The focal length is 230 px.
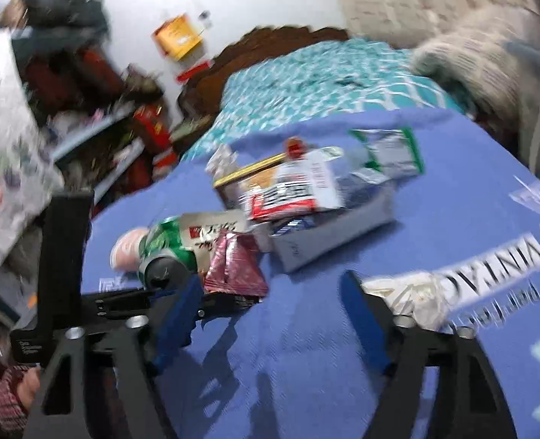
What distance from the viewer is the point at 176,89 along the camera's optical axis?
1.907m

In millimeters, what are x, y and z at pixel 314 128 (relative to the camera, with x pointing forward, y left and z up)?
(474, -97, 198)

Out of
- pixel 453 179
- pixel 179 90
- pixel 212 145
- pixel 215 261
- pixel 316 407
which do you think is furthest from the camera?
pixel 179 90

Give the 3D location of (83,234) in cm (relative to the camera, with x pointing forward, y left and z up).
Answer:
(10.2, 10.7, -0.9)

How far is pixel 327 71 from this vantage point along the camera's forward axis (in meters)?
1.189

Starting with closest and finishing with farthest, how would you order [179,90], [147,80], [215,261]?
[215,261]
[147,80]
[179,90]

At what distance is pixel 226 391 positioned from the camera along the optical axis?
14.4 centimetres

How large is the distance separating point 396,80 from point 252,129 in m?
0.512

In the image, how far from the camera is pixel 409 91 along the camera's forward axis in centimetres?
49.9

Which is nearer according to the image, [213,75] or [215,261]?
[215,261]

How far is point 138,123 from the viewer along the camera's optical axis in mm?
1664

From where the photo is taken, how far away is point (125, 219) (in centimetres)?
52.1

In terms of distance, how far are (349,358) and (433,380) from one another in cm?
6.6

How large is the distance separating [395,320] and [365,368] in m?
0.086

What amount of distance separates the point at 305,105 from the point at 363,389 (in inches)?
34.33

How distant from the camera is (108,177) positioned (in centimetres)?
124.3

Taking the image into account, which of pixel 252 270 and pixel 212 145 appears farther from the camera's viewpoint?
pixel 212 145

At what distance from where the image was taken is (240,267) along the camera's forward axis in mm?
208

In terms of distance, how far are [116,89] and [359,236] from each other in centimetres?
202.6

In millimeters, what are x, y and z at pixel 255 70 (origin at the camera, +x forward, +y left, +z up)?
(1708, 126, 1275)

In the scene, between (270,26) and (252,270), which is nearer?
(252,270)

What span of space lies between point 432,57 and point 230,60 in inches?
75.03

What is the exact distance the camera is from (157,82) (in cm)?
175.3
